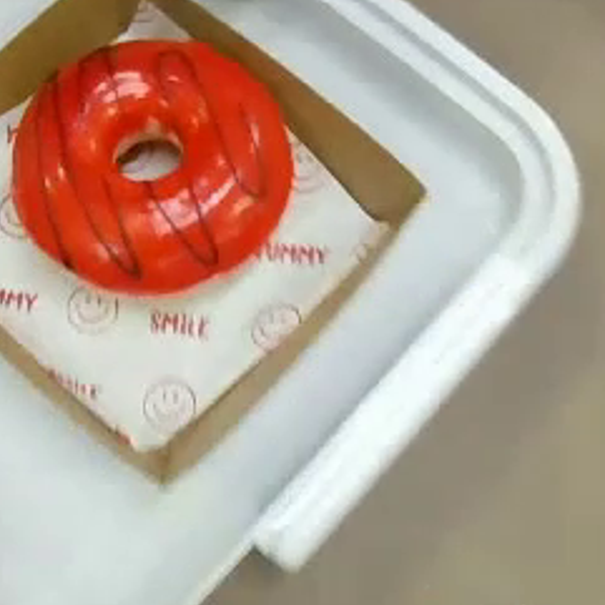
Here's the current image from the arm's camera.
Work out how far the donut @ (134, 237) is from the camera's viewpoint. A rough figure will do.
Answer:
Approximately 0.28 meters
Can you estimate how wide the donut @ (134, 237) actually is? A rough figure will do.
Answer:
Approximately 0.09 meters
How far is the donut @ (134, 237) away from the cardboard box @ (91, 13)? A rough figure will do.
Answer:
Approximately 0.09 meters
